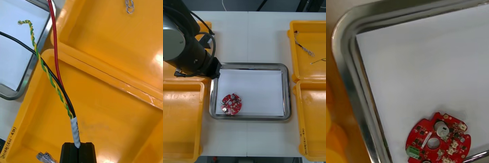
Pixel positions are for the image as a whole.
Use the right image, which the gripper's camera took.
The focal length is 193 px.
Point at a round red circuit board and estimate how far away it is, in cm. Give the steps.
Position in the image: (438, 150)
Endpoints: (406, 154), (465, 134)
Apparent size = √((465 − 406)² + (154 − 134)²) = 62 px
True size ≈ 8.6 cm
Distance from the camera = focal length × true size ÷ apparent size = 193 × 8.6 ÷ 62 = 26.8 cm
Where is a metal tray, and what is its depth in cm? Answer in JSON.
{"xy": [358, 92], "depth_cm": 20.1}
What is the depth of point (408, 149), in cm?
26.3
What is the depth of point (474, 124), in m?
0.280
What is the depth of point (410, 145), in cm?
26.5
